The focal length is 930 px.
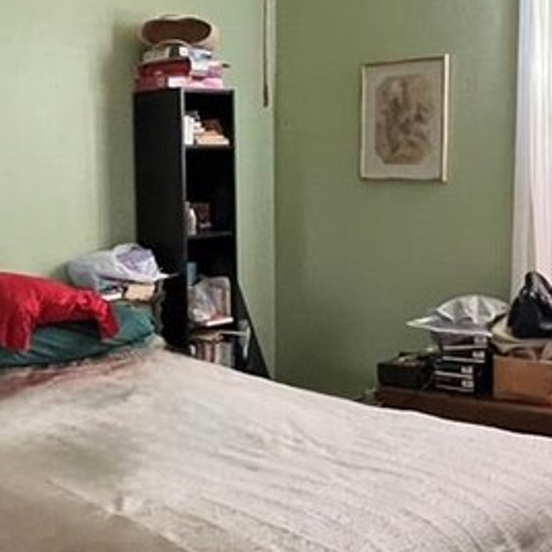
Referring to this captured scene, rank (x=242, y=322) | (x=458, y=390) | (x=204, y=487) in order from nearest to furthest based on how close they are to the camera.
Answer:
(x=204, y=487) → (x=458, y=390) → (x=242, y=322)

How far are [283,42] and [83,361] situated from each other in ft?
6.59

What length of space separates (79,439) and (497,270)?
1902 millimetres

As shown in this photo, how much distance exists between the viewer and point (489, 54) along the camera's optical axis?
12.1ft

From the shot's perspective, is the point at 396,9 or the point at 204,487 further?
the point at 396,9

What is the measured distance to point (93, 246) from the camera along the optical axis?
12.6 ft

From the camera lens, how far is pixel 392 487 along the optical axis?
2180 mm

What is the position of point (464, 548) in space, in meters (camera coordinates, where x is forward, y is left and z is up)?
(1.93, -0.38, -0.55)

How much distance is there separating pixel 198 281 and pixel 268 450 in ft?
5.29

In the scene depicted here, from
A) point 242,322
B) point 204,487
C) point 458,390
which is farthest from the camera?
point 242,322

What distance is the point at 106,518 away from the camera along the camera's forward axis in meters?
2.09

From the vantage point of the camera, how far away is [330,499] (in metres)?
2.11

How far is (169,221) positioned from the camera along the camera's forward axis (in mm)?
3821

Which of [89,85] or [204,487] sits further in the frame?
[89,85]

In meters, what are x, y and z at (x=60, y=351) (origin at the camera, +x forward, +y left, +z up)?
(3.13, 0.73, -0.25)

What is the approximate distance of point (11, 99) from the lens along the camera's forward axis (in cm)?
352

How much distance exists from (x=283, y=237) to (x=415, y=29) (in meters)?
1.19

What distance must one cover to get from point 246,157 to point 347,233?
2.03 feet

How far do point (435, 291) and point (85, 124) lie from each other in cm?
162

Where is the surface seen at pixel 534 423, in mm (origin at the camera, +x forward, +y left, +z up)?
(3211, -866, -493)

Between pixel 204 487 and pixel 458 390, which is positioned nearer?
pixel 204 487

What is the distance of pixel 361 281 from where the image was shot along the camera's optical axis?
422cm

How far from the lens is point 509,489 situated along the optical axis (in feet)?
7.11
